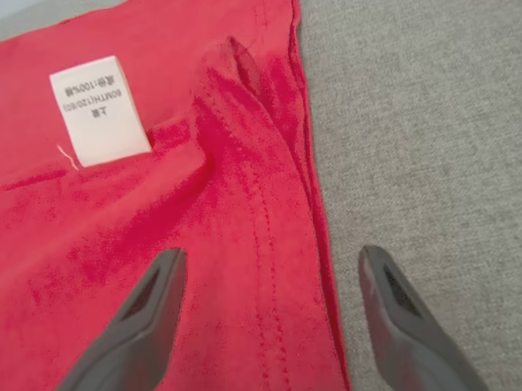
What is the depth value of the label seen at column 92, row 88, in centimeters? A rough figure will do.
Somewhere near 15 centimeters.
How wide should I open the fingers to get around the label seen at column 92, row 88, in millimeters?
Close to 27 millimeters.
